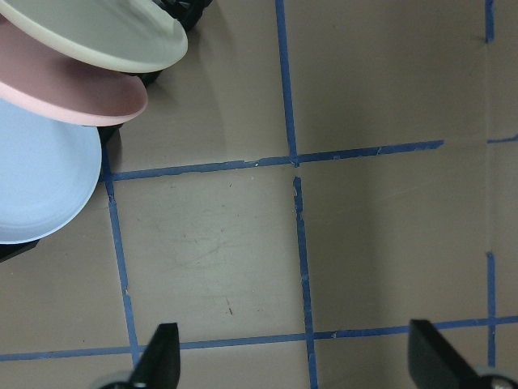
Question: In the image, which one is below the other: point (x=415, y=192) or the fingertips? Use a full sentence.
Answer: In the image, the fingertips are below point (x=415, y=192).

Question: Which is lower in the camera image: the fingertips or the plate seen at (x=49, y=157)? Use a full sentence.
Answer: In the camera image, the fingertips appear lower than the plate seen at (x=49, y=157).

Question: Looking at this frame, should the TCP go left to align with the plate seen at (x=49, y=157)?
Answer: yes

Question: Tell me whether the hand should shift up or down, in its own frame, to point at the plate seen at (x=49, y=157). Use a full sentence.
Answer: For pointing at the plate seen at (x=49, y=157), the required vertical shift in the end effector's frame is up.

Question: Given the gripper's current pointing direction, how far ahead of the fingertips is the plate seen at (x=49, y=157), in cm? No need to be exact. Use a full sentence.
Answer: For the fingertips to be even with the plate seen at (x=49, y=157), the arm must advance 32 centimetres.

